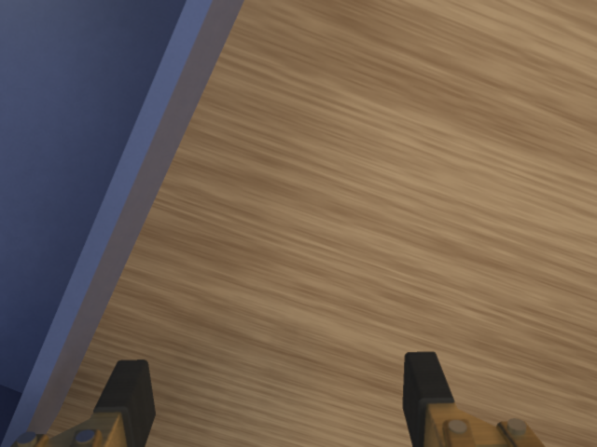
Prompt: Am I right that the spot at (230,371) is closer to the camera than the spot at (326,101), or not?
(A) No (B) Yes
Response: (A) No

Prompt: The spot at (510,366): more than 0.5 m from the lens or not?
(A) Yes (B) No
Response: (B) No

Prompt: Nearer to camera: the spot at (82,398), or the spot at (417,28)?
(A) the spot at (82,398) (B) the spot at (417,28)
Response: (B) the spot at (417,28)

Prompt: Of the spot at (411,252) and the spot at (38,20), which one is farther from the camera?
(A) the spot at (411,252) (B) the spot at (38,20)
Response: (A) the spot at (411,252)

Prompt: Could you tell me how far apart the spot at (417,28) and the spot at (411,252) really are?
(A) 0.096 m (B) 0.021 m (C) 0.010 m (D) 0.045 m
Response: (A) 0.096 m

